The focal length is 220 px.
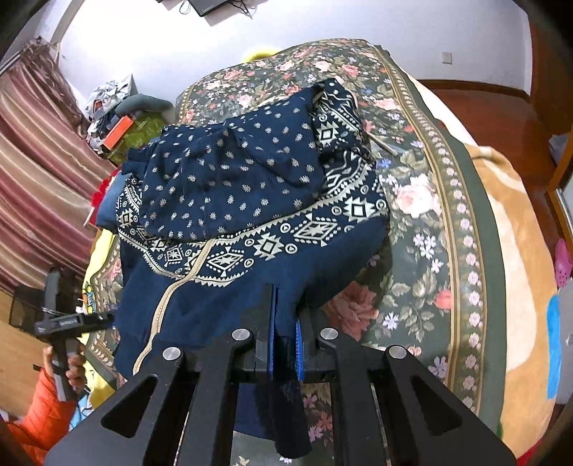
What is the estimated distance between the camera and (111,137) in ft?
3.762

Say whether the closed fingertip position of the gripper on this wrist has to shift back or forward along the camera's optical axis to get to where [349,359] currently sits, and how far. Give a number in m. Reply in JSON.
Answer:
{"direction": "back", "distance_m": 0.068}

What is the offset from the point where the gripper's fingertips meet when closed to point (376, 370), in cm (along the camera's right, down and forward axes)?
(3.2, 0.9, -7.0)

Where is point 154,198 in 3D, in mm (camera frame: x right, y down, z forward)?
(-195, -60, 301)

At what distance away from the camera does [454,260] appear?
0.156 metres

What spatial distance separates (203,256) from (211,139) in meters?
0.157

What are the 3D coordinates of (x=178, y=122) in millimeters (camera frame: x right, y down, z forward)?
(-347, -389, 623)

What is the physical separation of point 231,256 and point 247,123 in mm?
220

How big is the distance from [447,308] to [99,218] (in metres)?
0.571

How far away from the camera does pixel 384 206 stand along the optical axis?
0.217 metres

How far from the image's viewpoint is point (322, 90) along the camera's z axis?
0.291m

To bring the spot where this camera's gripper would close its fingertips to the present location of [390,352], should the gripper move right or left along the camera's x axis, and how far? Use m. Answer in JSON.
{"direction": "right", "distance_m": 0.038}

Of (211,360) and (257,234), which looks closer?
(211,360)

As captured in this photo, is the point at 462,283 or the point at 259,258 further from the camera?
the point at 259,258

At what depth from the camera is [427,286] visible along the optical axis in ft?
0.530

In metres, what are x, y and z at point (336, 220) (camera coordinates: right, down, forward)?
(0.061, -0.017, 0.232)

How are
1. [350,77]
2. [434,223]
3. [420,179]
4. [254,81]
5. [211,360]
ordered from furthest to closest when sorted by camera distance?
[254,81] > [350,77] > [420,179] > [434,223] > [211,360]

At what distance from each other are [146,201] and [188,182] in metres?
0.087

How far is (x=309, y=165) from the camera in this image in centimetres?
25.4

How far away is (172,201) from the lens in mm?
296

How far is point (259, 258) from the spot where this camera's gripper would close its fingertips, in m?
0.102

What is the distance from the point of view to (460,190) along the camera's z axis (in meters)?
0.176

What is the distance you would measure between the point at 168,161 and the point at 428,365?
43.6 centimetres

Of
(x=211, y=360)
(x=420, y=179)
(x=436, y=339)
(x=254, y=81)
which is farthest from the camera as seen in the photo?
(x=254, y=81)

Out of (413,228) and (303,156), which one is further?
(303,156)

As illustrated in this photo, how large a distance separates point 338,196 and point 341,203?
0.41 inches

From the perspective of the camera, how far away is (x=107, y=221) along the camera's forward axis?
13.48 inches
